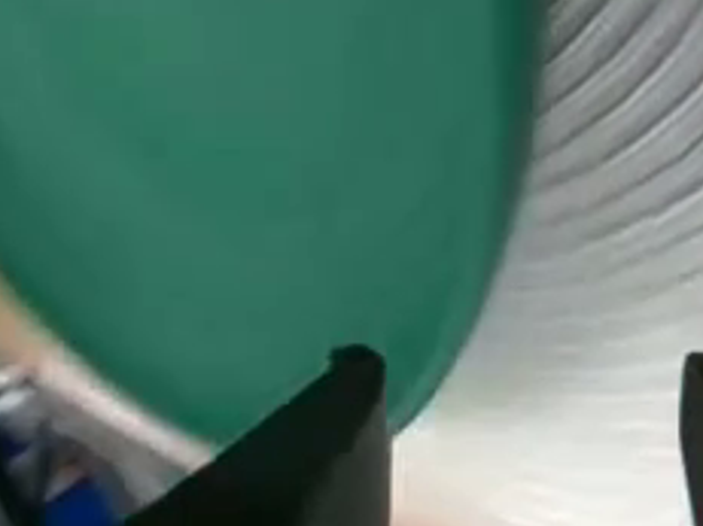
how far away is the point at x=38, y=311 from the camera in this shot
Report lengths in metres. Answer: 0.27 m
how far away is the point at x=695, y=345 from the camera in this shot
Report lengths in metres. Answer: 0.15 m
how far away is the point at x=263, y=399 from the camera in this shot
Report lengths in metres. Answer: 0.21 m
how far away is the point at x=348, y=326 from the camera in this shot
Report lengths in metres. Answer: 0.19 m
